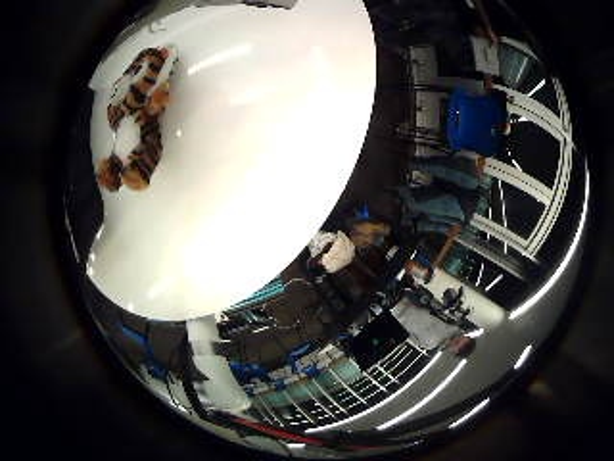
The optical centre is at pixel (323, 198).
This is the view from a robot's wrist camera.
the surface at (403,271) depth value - 0.989 m
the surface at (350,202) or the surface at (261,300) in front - The surface at (261,300)
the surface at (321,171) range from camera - 0.271 m
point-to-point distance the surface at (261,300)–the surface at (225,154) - 0.490 m
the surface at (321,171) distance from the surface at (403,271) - 1.163 m
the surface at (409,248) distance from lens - 0.876 m
